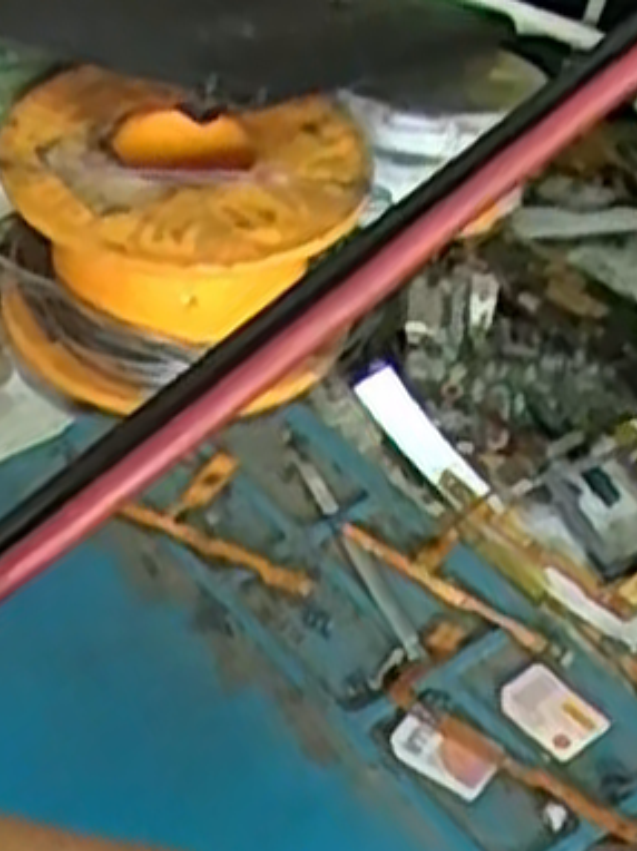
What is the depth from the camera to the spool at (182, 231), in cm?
24.3
